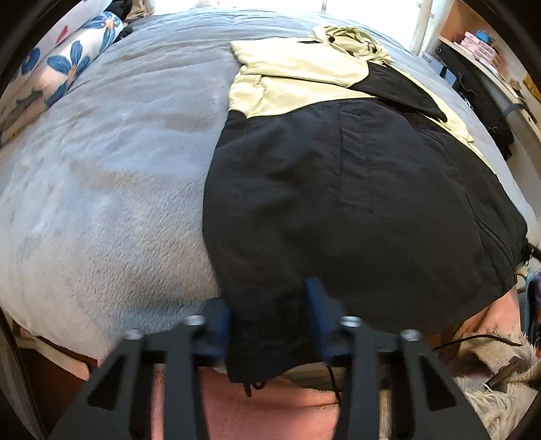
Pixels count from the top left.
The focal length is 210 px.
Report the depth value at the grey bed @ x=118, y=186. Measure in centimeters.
about 13.1 cm
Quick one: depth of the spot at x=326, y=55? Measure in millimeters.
about 289 mm
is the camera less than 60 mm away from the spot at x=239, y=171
nope
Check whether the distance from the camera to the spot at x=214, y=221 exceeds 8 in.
nope
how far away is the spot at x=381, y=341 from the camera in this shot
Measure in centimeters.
about 6.3 cm
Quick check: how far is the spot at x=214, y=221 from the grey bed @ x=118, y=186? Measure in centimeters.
about 9.4 cm
